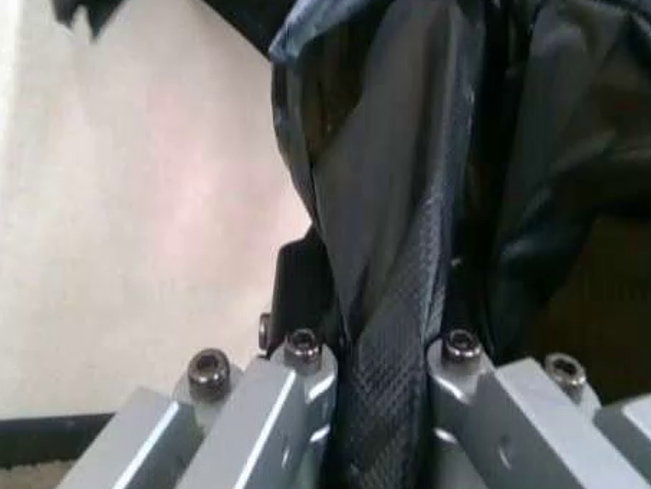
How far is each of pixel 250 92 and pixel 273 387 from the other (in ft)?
0.96

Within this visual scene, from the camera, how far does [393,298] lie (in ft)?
0.32

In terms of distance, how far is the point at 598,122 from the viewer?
0.13 m

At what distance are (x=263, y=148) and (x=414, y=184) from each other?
0.29 m

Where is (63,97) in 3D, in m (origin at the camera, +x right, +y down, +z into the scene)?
(-0.166, -0.070, 0.289)

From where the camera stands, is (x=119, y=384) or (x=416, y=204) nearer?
(x=416, y=204)

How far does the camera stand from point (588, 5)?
125 millimetres

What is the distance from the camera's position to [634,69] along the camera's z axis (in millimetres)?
125

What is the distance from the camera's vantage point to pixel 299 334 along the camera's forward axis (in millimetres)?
96

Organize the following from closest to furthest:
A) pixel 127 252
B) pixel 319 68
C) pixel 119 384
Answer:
pixel 319 68, pixel 127 252, pixel 119 384

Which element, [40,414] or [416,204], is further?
[40,414]

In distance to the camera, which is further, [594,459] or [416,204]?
[416,204]

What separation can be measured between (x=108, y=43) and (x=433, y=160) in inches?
9.82

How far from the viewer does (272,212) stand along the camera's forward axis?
1.411 feet

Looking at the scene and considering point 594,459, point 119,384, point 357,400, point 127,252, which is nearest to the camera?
point 594,459

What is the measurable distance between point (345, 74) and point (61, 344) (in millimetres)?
379

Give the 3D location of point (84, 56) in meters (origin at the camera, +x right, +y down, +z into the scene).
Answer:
(-0.149, -0.087, 0.281)

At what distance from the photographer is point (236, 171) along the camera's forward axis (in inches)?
15.16

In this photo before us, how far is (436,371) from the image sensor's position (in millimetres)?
91

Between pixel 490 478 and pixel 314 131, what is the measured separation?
7.9 centimetres

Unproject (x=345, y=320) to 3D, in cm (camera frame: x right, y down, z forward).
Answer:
(0.5, 1.3, 10.4)

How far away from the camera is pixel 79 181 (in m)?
0.33

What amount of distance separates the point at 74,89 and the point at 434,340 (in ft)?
0.91
